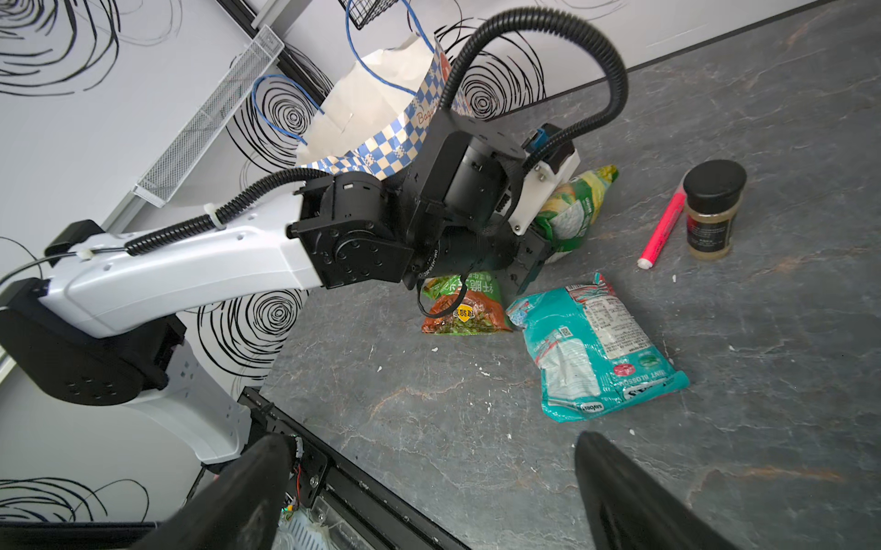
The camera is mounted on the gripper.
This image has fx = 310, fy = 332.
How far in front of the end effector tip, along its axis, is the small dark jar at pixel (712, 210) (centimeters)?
20 cm.
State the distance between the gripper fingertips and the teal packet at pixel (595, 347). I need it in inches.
11 in.
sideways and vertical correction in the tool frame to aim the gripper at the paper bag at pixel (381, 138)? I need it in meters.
Left: 0.05 m / up: 0.06 m.
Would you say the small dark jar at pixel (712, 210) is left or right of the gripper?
Right.
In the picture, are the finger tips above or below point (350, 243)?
Below.
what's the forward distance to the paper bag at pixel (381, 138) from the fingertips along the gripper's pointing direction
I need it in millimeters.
319 mm.
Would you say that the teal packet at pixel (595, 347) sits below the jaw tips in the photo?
No.
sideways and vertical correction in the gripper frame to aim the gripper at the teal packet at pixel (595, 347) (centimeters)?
Right: 17 cm / down: 12 cm.
